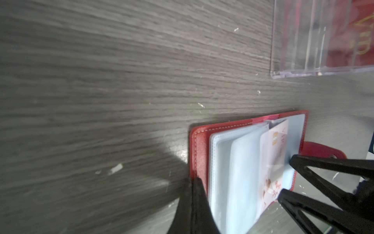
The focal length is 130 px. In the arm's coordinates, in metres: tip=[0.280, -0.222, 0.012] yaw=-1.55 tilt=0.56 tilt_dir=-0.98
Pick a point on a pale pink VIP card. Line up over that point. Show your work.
Pale pink VIP card: at (277, 145)
Spot straight below the gripper: (186, 185)
Error right in the picture ≈ 0.100 m
Error up in the picture ≈ 0.011 m
Picture right, in the arm's axes = (cos(yaw), sin(yaw)) = (cos(-1.55), sin(-1.55)) = (0.021, -1.000)
Picture up, in the arm's axes = (-sin(yaw), cos(yaw)) = (1.000, 0.021)
Move = error right * picture right + error up * picture up = 0.100 * (0.021, -1.000) + 0.011 * (1.000, 0.021) = (0.013, -0.100) m
Goal = tip + move = (0.280, -0.222) + (0.013, -0.100) = (0.293, -0.322) m
Distance to move = sqrt(0.013^2 + (-0.100)^2) = 0.101 m
Lined up already (within 0.02 m)? 0.101 >= 0.02, so no
